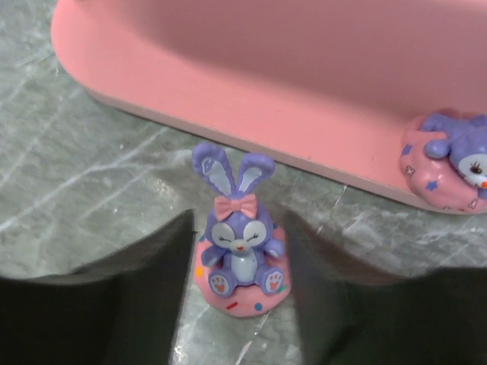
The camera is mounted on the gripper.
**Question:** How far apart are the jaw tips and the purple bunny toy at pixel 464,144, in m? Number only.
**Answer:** 0.112

